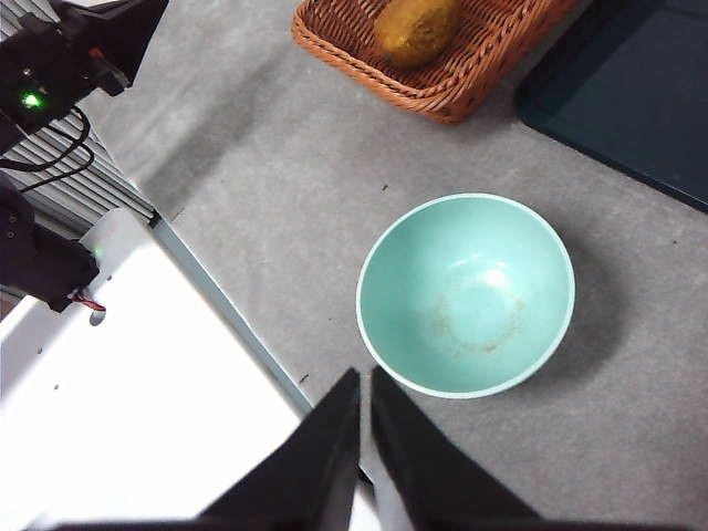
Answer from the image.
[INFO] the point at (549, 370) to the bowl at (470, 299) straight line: 6.4 cm
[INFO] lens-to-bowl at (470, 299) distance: 32.6 cm
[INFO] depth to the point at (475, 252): 32.4 cm
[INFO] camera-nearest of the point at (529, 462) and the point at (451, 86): the point at (529, 462)
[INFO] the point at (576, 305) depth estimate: 30.1 cm
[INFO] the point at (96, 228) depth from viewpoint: 51.1 cm
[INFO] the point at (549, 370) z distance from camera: 29.3 cm
